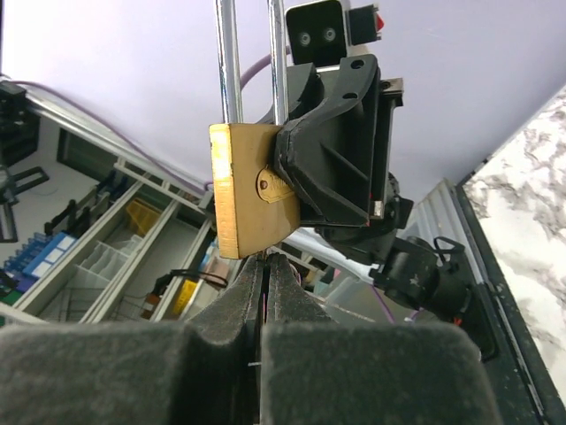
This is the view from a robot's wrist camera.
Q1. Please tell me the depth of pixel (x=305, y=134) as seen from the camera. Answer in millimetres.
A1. Maybe 138mm.

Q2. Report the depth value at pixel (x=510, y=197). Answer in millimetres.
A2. The camera is 519mm from pixel (x=510, y=197).

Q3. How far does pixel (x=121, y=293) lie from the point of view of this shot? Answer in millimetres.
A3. Around 2055mm.

